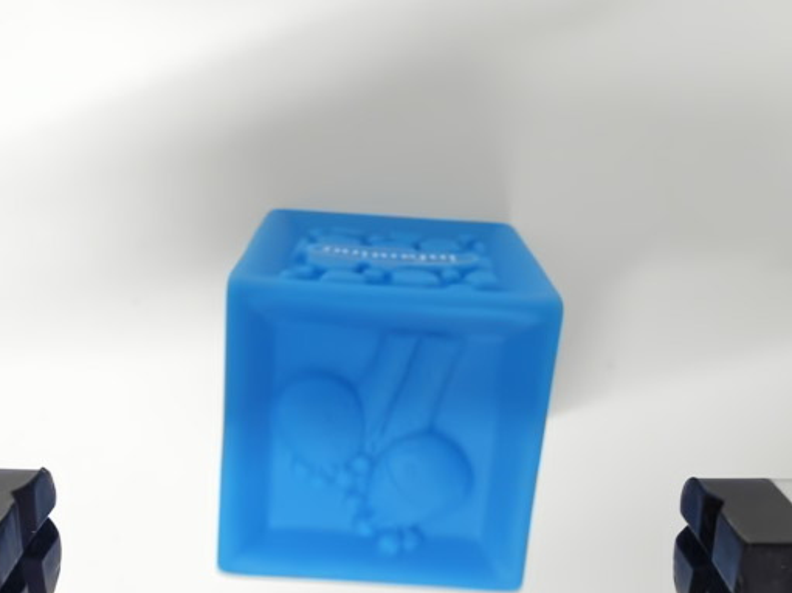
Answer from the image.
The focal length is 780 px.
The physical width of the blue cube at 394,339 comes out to 5.2 centimetres.
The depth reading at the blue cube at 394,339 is 12.7 centimetres.
